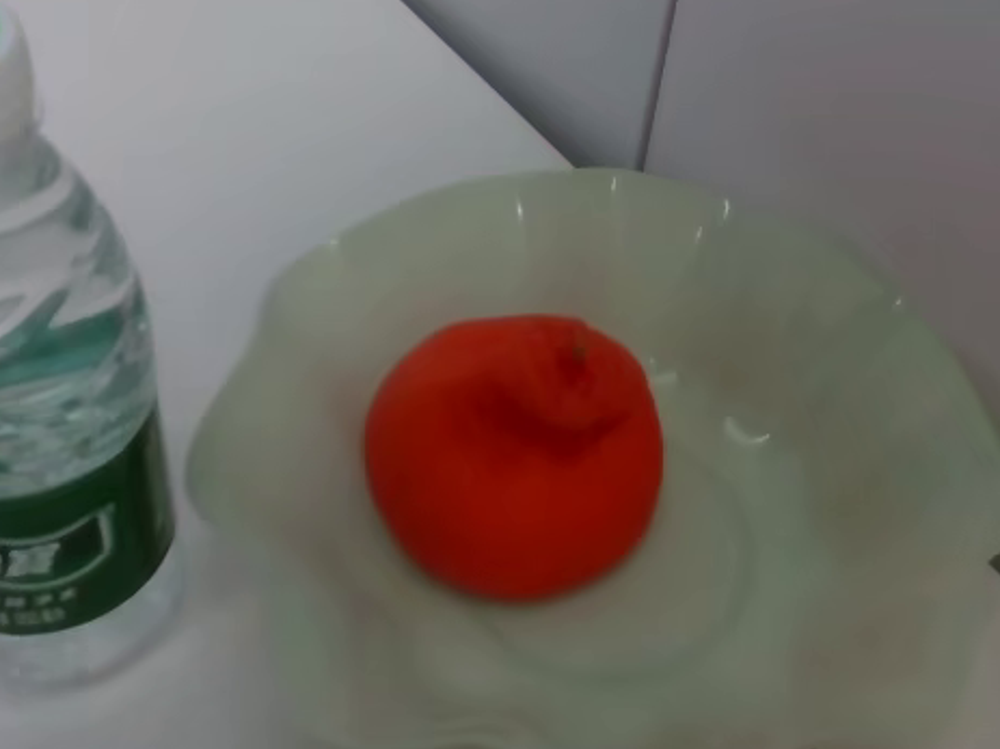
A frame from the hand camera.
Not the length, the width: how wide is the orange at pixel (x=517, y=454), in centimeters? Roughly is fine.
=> Looks like 8 centimeters.
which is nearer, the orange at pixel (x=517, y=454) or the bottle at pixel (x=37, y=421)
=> It looks like the bottle is nearer.
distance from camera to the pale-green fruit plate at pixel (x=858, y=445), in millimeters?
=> Estimated at 400 millimeters.
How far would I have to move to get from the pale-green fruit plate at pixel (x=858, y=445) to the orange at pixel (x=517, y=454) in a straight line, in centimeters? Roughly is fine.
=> About 11 centimeters, straight-line.
